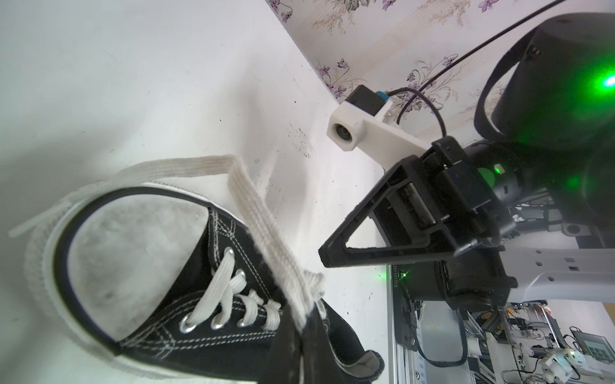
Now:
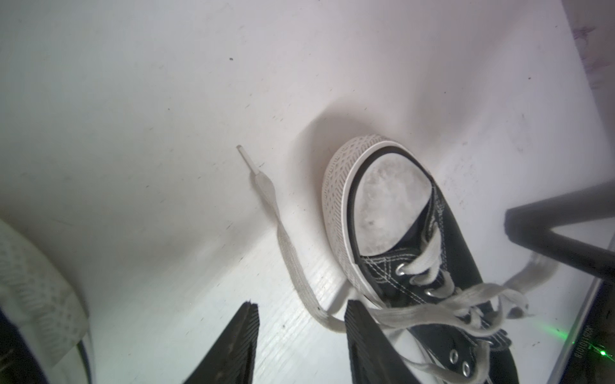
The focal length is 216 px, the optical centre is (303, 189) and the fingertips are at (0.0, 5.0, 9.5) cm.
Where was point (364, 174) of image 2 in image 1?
[76, 237]
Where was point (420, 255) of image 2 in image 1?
[202, 295]
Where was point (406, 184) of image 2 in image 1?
[162, 224]
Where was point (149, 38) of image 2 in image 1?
out of view
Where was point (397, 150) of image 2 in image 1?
[134, 190]
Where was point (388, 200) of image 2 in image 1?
[131, 254]
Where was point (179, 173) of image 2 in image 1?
out of view
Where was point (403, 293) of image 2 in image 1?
[209, 346]
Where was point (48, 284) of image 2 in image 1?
out of view
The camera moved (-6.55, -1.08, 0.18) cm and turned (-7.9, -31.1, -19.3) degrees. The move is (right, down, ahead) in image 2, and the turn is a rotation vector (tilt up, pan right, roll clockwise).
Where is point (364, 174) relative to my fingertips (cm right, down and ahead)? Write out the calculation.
Match in image 1: (76, 237)
Lens distortion: small
Without the rotation = (76, 237) rotated by (7.9, 31.1, 19.3) degrees = (245, 158)
Shift in x = 245 - 364 = -119 px
Pixels from centre = 245 - 303 = -58 px
Depth = (focal length * move right - pixels from centre * move ahead) / shift = (216 * (-6.55) - (-58) * 0.18) / (-119) = (-1414.8 - (-10.44)) / (-119) = -1404.36 / (-119) = 11.8 cm
Right of the camera = (x - centre x) * depth / focal length = (364 - 303) * 11.8 / 216 = 3.3 cm
Down from the camera = (y - centre y) * depth / focal length = (174 - 189) * 11.8 / 216 = -0.8 cm
Offset = (right, down, depth) - fingertips = (3.3, -0.8, 11.8) - (0.0, 5.0, 9.5) = (3.3, -5.8, 2.3) cm
If I closed now, would that point be between the fingertips? no
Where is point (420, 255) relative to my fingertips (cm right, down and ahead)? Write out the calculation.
Match in image 1: (202, 295)
Lens distortion: small
Without the rotation = (202, 295) rotated by (7.9, 31.1, 19.3) degrees = (306, 236)
Shift in x = 306 - 420 = -114 px
Pixels from centre = 306 - 303 = 3 px
Depth = (focal length * move right - pixels from centre * move ahead) / shift = (216 * (-6.55) - 3 * 0.18) / (-114) = (-1414.8 - 0.54) / (-114) = -1415.34 / (-114) = 12.4 cm
Right of the camera ≈ 6.7 cm
Down from the camera ≈ 3.6 cm
Offset = (right, down, depth) - fingertips = (6.7, 3.6, 12.4) - (0.0, 5.0, 9.5) = (6.7, -1.4, 2.9) cm
If I closed now, would that point be between the fingertips? no
